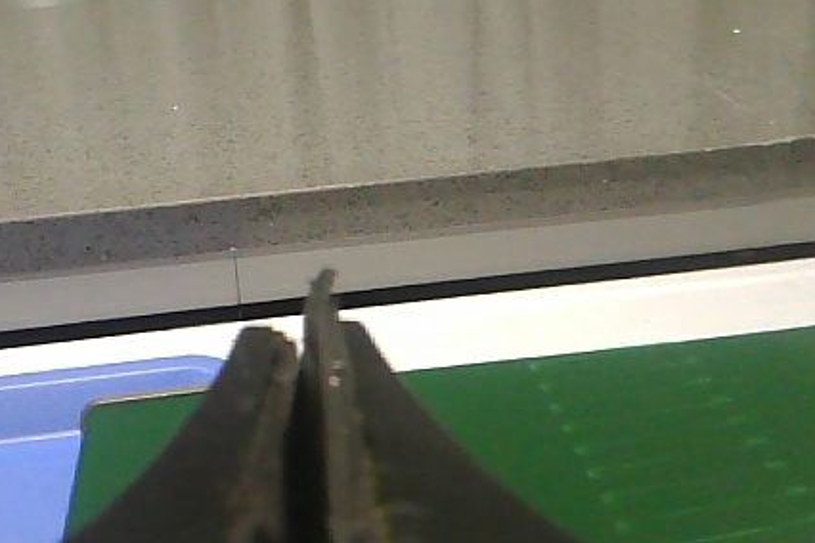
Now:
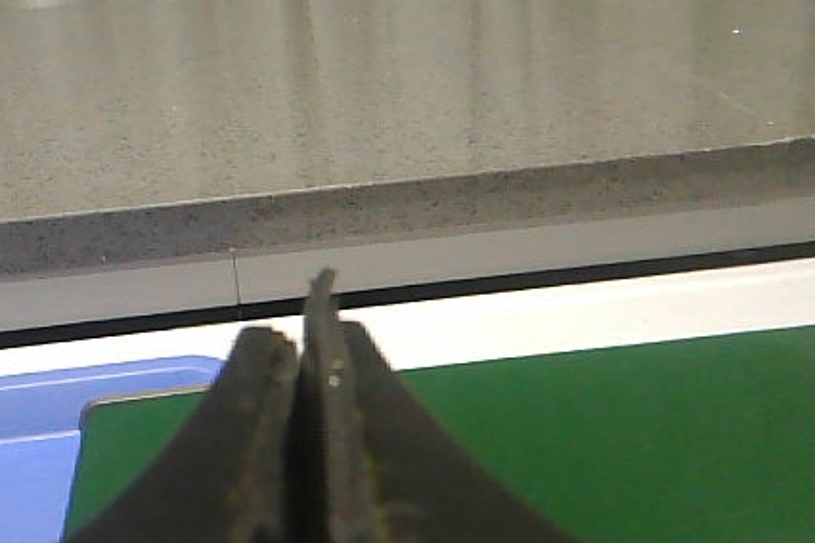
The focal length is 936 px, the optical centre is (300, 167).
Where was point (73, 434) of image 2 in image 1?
[73, 435]
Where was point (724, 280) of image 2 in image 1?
[725, 280]
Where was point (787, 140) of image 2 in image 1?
[788, 140]
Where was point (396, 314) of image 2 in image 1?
[396, 314]
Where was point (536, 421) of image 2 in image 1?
[538, 421]
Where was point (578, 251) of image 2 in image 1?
[579, 251]
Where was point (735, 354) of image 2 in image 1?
[737, 354]
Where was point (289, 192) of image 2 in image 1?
[290, 191]
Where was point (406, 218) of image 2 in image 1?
[407, 218]
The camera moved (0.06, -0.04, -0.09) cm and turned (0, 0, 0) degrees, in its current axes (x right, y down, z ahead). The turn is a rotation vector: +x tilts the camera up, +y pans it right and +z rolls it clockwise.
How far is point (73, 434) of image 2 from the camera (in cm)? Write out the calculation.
In image 1: (73, 435)
Lens distortion: small
Corrected for the turn = (73, 435) rotated by (0, 0, 0) degrees = (73, 435)
Parallax in y = 435 - 434 = 1 px, too small to triangulate
Depth by eye ≈ 54.9 cm
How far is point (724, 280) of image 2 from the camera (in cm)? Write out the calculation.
In image 1: (725, 280)
Lens distortion: small
Corrected for the turn = (725, 280) rotated by (0, 0, 0) degrees = (725, 280)
Parallax in x = 725 - 724 = 1 px, too small to triangulate
Depth by eye ≈ 65.3 cm
